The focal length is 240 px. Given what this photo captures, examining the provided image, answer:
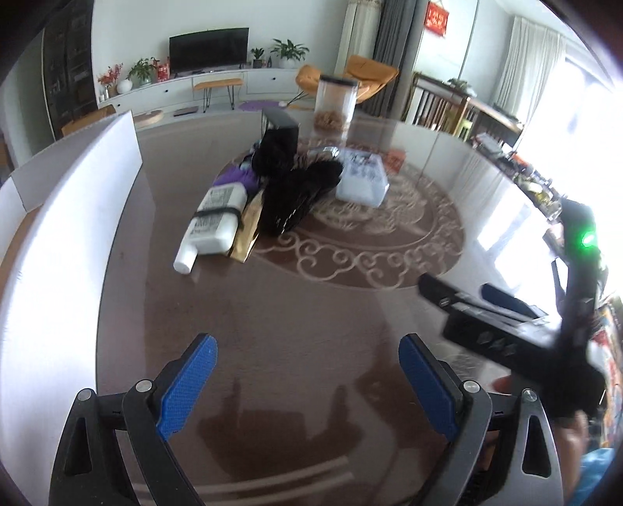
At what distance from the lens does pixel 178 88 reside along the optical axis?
1782 millimetres

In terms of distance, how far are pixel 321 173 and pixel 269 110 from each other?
0.22 m

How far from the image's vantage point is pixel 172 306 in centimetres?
19.0

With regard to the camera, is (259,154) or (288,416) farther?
(259,154)

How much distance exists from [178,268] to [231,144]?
0.969 feet

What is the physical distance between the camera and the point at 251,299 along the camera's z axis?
0.666 feet

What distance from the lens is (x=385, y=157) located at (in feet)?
1.24

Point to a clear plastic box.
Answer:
(364, 181)

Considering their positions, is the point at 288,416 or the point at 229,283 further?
the point at 229,283

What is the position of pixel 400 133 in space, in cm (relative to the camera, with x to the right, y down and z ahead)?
(24.1, -35.1, 50.1)

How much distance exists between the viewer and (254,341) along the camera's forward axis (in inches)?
7.23

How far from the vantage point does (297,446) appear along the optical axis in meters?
0.14

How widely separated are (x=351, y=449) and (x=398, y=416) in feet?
0.15

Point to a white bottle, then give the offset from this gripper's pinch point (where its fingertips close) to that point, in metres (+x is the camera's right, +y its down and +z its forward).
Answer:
(212, 224), offset (-0.091, -0.081, 0.090)

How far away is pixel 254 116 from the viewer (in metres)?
0.49

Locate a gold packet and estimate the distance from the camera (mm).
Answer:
(249, 226), 228 mm

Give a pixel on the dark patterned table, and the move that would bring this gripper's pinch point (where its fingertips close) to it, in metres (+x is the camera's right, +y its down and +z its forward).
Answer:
[312, 304], offset (0.006, -0.007, 0.073)

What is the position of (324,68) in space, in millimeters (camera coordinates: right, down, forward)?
(231, -2523, 2176)

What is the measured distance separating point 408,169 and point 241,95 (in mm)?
2678

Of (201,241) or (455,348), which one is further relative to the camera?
(201,241)

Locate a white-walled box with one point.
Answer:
(66, 241)

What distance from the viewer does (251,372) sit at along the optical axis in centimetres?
16.9

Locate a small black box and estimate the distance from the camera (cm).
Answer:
[280, 121], 31.2 cm
